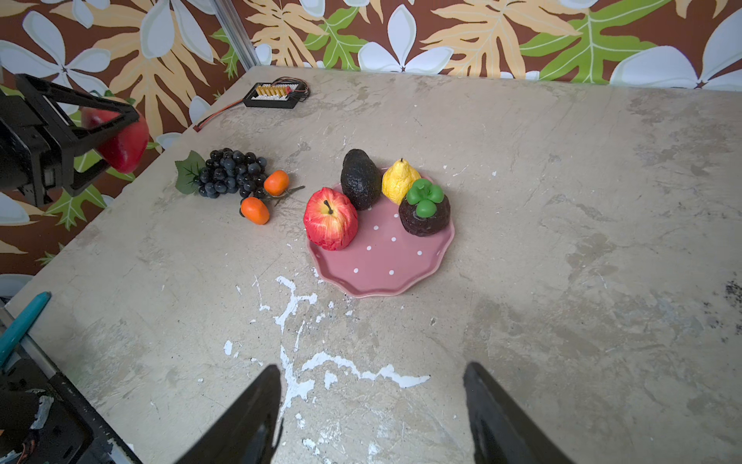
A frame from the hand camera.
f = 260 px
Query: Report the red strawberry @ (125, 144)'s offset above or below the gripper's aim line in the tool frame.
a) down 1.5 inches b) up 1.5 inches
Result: b)
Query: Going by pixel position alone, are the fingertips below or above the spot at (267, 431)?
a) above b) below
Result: a)
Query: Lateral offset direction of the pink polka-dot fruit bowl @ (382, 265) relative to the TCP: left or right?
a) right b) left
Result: a)
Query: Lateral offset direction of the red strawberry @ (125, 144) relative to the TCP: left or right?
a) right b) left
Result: b)
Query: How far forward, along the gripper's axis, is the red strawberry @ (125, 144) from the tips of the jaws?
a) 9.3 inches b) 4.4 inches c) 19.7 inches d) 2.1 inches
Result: a)
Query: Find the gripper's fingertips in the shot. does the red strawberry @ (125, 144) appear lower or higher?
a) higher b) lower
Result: a)
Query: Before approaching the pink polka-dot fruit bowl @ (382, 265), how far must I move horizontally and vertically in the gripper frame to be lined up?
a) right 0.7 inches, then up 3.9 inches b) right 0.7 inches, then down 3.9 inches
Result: b)
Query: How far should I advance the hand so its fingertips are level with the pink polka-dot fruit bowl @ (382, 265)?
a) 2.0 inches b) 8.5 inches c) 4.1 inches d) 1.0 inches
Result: b)
